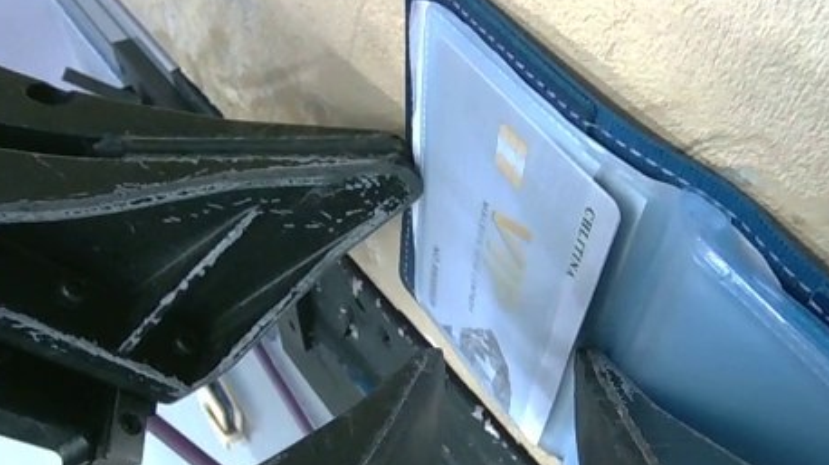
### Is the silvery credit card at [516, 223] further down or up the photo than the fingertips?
up

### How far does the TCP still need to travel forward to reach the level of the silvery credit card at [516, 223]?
about 0.018 m

